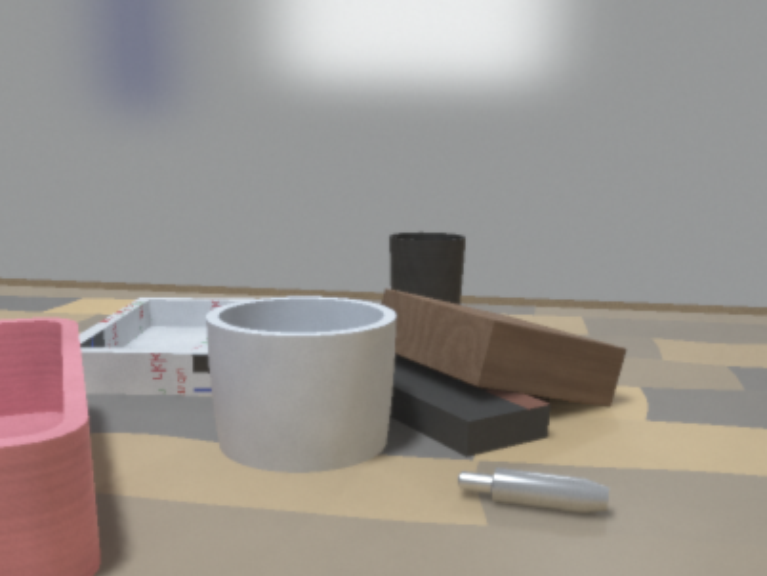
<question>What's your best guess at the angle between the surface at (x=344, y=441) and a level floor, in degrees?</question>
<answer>approx. 85°</answer>
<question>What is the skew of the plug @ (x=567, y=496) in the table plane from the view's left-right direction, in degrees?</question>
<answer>approx. 16°</answer>
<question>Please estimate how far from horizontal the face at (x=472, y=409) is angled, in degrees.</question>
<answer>approx. 0°</answer>
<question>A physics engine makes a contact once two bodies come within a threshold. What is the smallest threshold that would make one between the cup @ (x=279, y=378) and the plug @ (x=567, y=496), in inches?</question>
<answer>approx. 1.5 inches</answer>
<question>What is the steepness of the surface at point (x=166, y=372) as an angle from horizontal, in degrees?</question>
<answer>approx. 90°</answer>
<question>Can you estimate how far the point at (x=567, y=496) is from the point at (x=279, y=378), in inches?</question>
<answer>approx. 3.7 inches</answer>
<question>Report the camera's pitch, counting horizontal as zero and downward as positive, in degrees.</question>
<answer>approx. 10°</answer>
